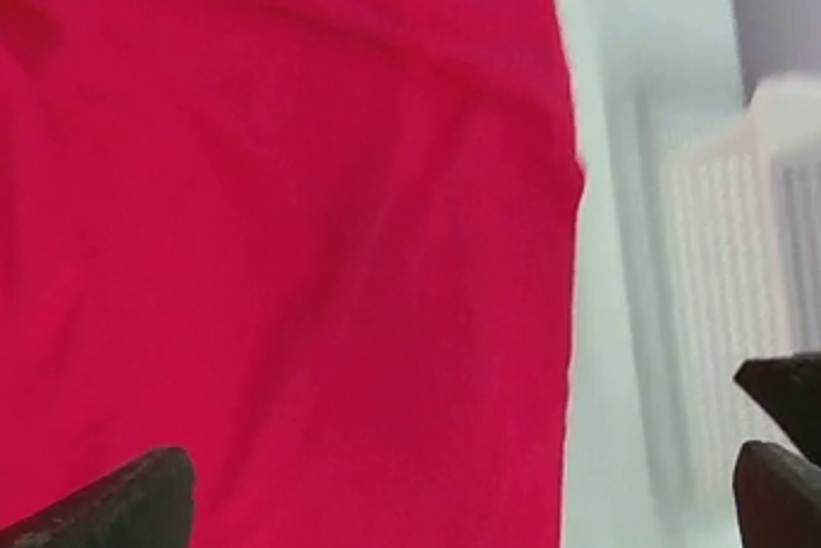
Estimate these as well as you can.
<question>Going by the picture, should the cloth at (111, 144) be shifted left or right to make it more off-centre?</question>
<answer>left</answer>
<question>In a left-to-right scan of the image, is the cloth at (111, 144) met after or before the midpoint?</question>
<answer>before</answer>
